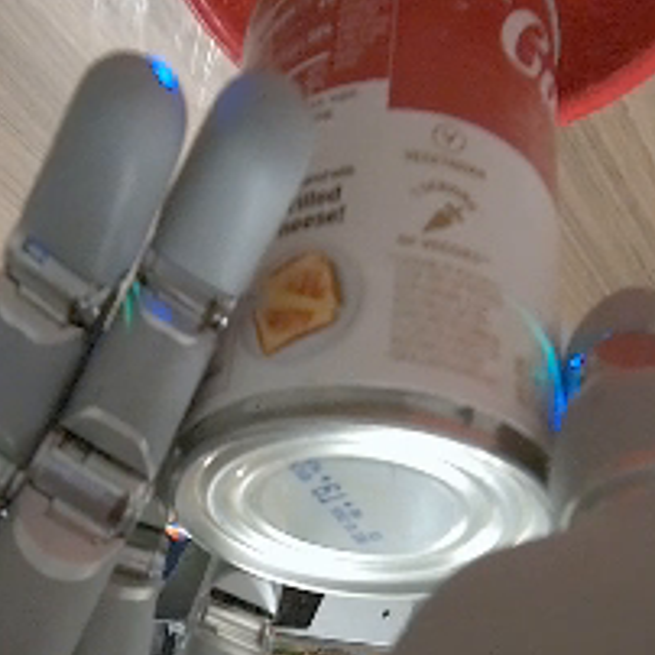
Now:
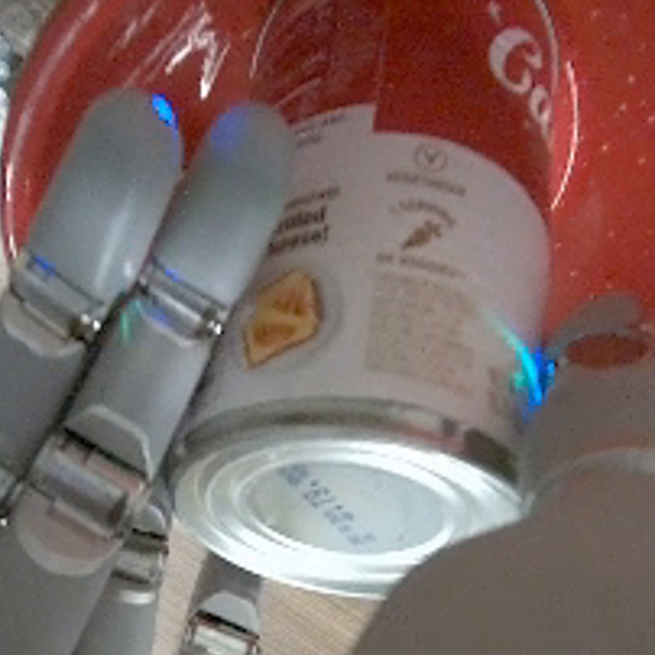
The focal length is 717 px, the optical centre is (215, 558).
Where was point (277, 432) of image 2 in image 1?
moved
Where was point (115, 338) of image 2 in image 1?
moved
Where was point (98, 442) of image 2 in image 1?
moved
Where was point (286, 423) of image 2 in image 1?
moved
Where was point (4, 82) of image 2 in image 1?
out of view
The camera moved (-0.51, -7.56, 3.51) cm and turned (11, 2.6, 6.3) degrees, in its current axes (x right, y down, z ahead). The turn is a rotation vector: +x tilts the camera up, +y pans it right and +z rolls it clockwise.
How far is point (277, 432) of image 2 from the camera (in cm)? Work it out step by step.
In image 1: it moved, so can't triangulate
Depth by eye ≈ 9.9 cm
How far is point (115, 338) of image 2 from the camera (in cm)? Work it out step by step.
In image 1: it moved, so can't triangulate
Depth by eye ≈ 9.4 cm
